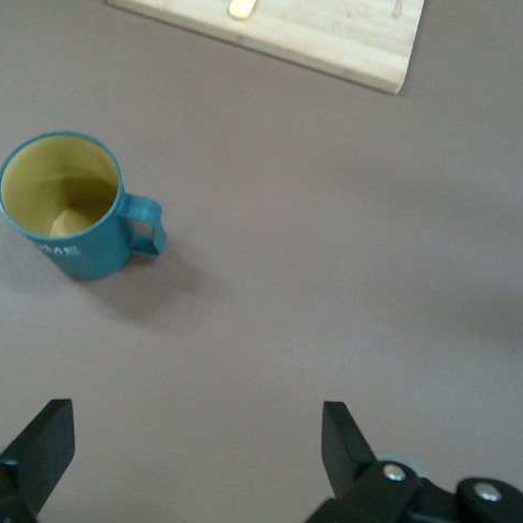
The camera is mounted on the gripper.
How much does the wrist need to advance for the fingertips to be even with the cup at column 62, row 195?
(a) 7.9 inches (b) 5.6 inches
(a)
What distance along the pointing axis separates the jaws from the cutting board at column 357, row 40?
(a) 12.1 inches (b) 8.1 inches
(a)
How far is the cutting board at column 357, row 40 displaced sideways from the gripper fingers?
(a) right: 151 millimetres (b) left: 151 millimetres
(a)
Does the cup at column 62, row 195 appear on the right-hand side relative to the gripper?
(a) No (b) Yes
(a)
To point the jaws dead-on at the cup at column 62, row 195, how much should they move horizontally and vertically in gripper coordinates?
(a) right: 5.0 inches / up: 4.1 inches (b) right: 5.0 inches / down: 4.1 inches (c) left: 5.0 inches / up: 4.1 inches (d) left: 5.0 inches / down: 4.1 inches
(c)
